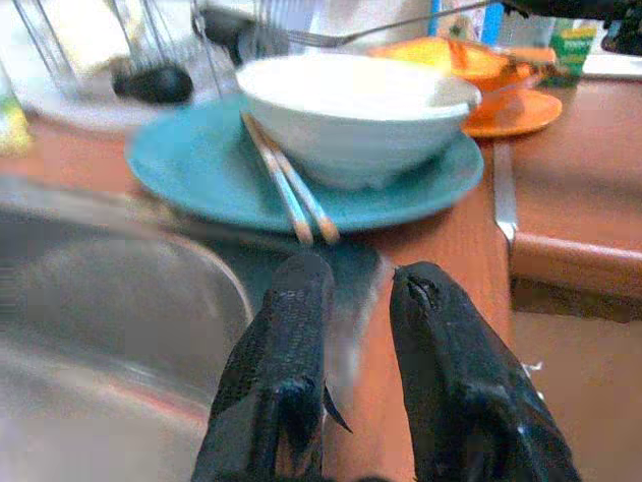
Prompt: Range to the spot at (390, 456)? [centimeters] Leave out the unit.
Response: 13.7

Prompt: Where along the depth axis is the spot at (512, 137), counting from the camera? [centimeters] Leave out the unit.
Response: 39.4

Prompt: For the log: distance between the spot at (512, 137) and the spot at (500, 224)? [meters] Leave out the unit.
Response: 0.173

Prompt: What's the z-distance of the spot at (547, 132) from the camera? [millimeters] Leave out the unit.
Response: 408

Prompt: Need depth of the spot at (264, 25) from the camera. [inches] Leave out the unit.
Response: 20.5

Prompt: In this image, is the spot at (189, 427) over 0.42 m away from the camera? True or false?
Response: false

